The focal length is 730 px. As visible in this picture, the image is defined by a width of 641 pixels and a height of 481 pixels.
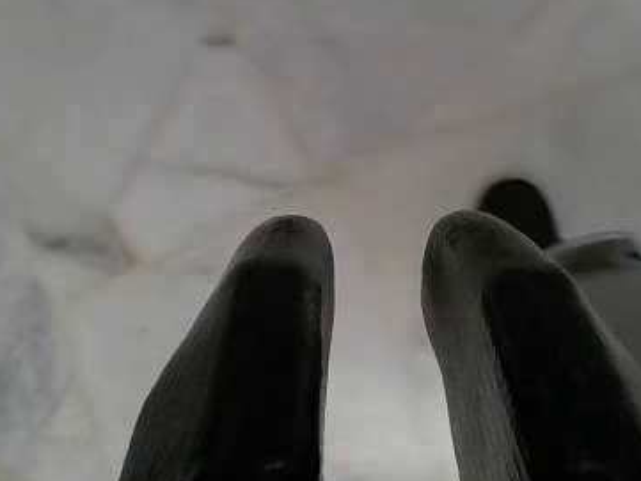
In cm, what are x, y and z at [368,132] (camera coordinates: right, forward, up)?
(4.6, 67.3, 10.2)

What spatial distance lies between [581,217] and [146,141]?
1.387 ft

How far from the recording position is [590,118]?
634 millimetres

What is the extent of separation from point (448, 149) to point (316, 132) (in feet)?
0.409

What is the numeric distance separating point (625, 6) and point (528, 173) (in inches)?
6.70

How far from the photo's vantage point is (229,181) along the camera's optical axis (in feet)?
2.308

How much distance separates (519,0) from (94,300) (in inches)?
19.96

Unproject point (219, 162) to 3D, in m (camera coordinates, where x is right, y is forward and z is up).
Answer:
(-0.098, 0.704, 0.077)

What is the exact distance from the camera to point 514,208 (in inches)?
25.73

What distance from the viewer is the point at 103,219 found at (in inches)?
28.97

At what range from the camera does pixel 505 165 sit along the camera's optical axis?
65.1 cm

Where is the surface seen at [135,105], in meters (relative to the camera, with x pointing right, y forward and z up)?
(-0.186, 0.721, 0.137)

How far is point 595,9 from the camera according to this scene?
62.5 cm

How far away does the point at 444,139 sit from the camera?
66.0 cm

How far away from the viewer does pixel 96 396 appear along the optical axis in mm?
756

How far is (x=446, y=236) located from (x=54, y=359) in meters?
0.739

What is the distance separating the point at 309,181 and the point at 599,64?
0.283m

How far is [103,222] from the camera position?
2.415 feet
